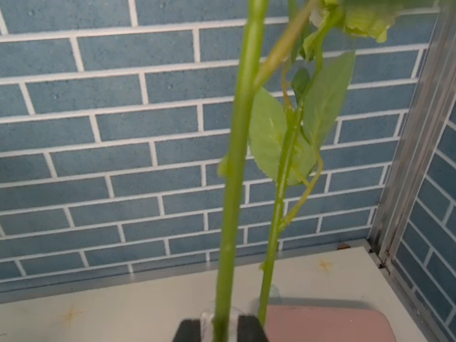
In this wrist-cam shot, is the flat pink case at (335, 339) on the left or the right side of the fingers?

Right, judging by the image.

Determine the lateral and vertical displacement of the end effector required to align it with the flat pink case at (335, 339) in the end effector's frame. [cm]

Aligning the claw with the flat pink case at (335, 339) in the tool frame takes 15.1 centimetres to the right and 27.8 centimetres down.

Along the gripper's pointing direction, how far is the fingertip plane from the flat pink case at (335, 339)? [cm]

The flat pink case at (335, 339) is 18.7 centimetres ahead.

